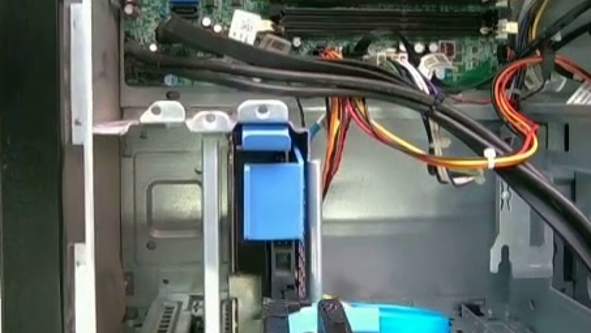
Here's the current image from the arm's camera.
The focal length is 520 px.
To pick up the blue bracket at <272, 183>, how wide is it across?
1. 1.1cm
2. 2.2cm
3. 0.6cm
2.
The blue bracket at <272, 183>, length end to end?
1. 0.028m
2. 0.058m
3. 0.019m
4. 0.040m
4.
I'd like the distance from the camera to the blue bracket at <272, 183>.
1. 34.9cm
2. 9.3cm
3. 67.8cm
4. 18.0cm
4.
